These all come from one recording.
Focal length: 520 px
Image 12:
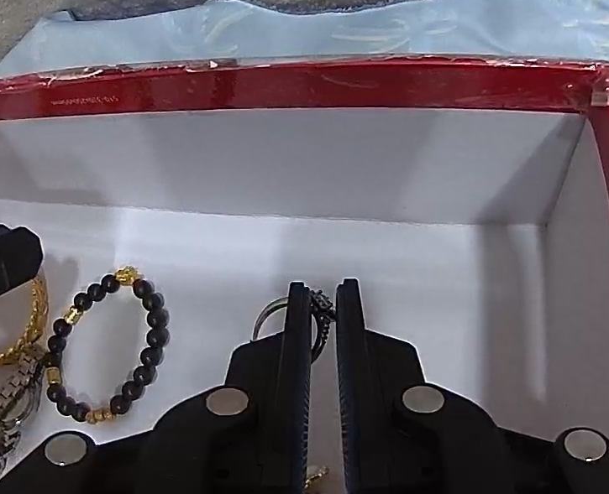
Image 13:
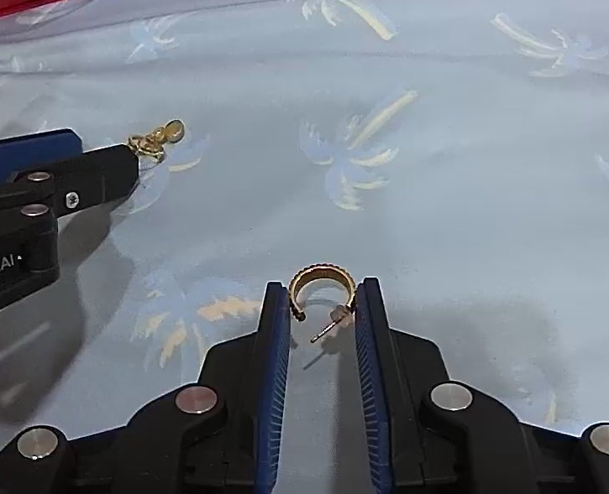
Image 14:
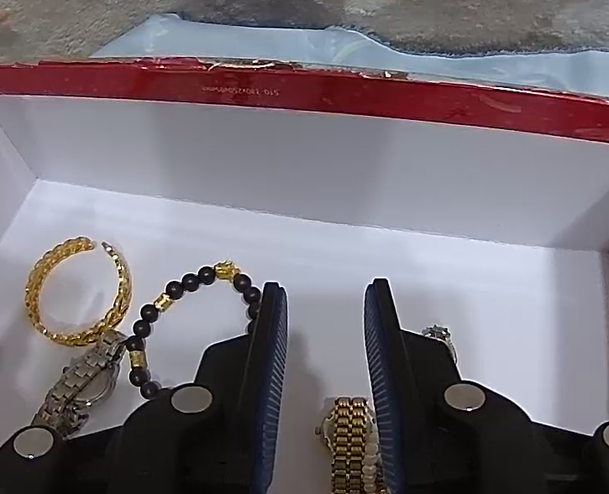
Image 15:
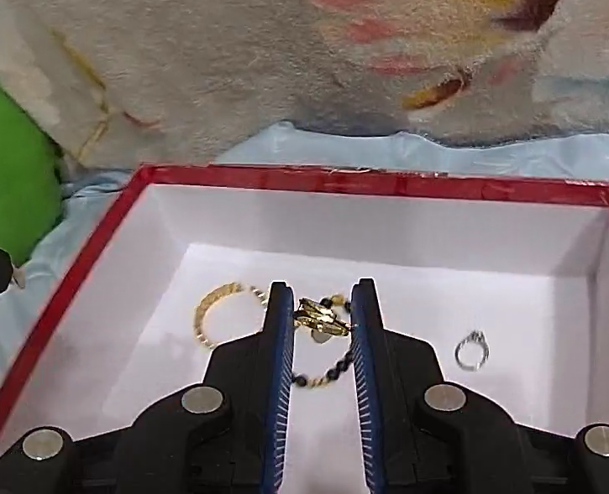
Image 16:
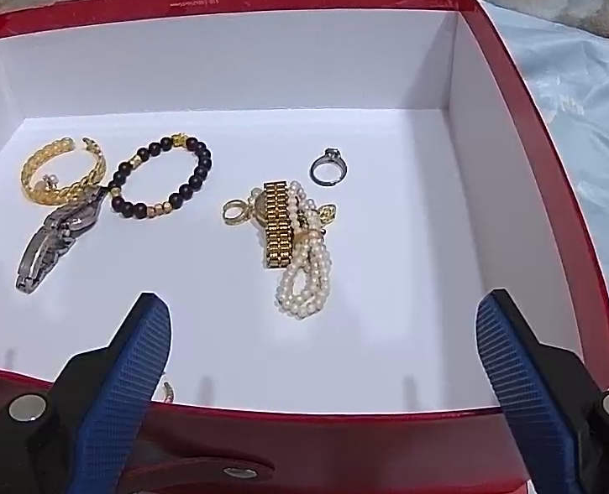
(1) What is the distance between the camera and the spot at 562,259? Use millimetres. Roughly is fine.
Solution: About 145 mm.
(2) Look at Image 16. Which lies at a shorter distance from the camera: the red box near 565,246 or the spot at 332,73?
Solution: That's the red box near 565,246.
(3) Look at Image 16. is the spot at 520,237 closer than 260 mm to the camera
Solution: Yep
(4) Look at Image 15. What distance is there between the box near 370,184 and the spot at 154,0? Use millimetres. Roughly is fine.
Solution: The distance is about 198 mm.
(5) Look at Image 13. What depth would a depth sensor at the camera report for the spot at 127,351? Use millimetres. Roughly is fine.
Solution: Looks like 151 mm.
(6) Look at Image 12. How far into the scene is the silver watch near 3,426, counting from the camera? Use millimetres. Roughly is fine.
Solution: 198 mm.
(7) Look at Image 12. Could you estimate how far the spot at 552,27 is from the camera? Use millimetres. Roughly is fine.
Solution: The camera is 171 mm from the spot at 552,27.
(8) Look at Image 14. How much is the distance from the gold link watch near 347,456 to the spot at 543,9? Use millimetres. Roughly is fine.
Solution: It comes to 211 mm.
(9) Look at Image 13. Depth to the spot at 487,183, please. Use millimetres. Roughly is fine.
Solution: The camera is 158 mm from the spot at 487,183.
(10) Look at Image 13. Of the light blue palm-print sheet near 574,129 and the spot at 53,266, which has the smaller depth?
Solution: The spot at 53,266 is nearer.
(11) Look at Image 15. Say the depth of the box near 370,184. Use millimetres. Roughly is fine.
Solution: 307 mm, roughly.
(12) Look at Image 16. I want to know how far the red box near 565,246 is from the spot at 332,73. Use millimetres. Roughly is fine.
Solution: Close to 215 mm.
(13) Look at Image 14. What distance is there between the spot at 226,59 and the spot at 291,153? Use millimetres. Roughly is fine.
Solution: 47 mm or so.
